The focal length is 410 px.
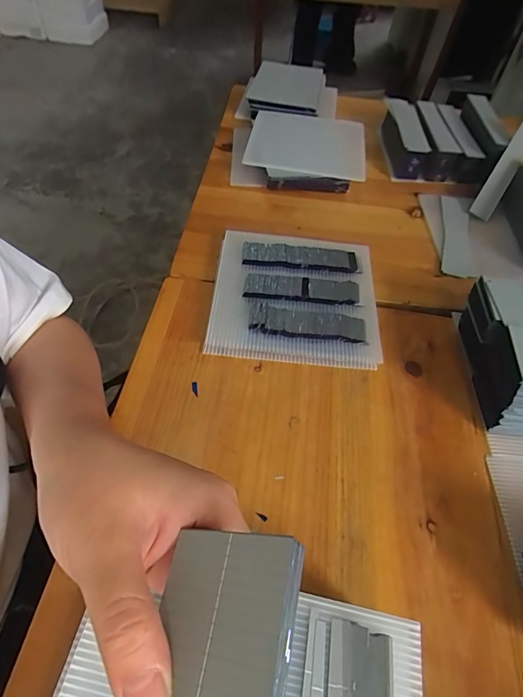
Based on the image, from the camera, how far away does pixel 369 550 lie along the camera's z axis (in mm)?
279

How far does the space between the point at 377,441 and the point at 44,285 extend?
307 mm

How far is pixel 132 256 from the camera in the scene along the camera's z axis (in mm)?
1622

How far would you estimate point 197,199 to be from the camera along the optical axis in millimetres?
516

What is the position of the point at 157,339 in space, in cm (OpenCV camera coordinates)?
(-9.6, -0.8, 37.2)

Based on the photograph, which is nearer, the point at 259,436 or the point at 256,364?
the point at 259,436

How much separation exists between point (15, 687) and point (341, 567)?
20.1cm

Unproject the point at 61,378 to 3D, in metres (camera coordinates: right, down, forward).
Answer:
(-0.125, 0.019, 0.255)

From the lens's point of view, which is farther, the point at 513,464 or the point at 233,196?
the point at 233,196

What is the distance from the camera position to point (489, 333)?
34.0cm

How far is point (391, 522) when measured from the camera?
29.0 centimetres

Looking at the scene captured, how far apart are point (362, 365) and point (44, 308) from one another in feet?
0.905

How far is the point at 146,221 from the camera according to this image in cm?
179.1

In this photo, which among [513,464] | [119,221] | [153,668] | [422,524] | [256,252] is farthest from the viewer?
[119,221]

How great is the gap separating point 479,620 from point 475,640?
1.2 cm

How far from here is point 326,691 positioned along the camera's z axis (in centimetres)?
18.6

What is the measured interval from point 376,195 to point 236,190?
18.8cm

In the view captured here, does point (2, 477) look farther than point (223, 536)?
Yes

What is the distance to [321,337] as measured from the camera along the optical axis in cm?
36.9

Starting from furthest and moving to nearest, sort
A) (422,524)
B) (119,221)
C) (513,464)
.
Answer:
(119,221)
(513,464)
(422,524)

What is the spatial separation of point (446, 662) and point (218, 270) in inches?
14.25

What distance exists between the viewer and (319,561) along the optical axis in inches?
10.75

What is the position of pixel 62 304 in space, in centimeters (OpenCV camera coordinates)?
(-17.0, -3.8, 34.6)
